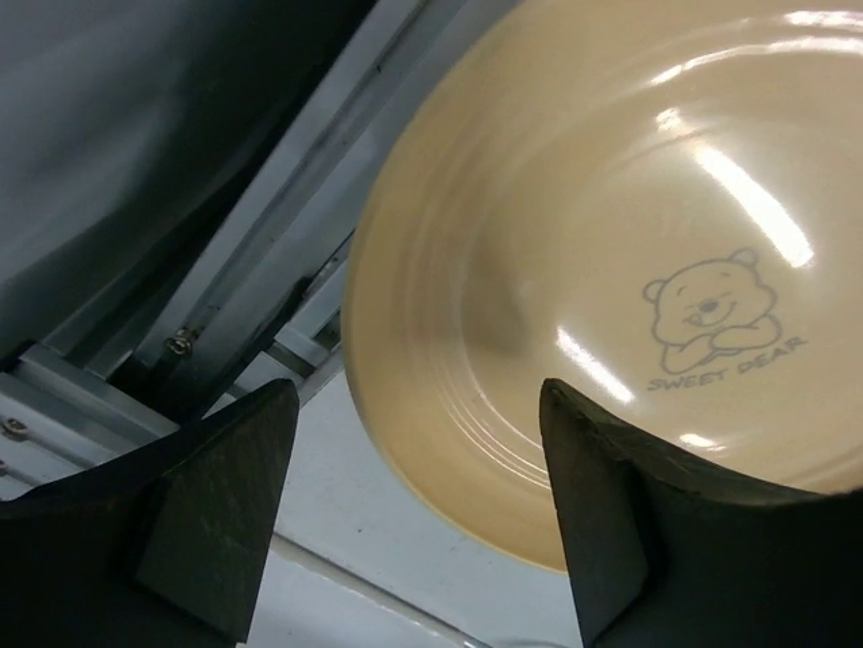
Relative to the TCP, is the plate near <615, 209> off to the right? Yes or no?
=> yes
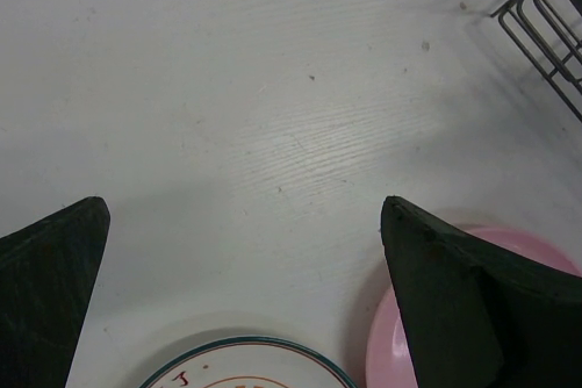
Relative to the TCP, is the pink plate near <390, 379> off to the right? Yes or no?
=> yes
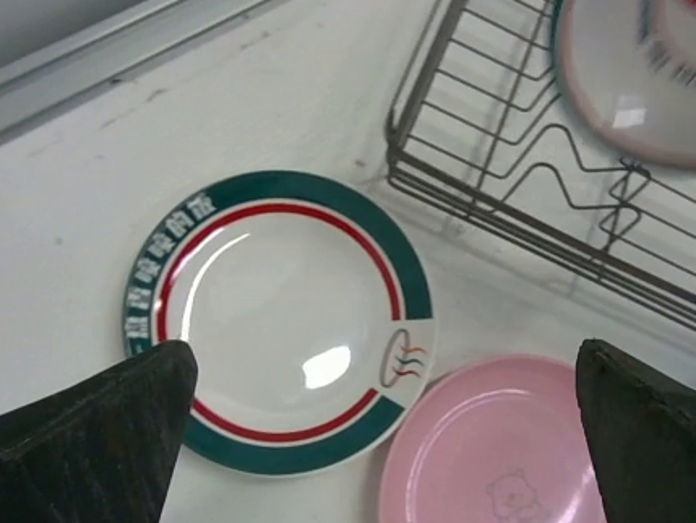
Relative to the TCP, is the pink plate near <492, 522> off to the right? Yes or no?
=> yes
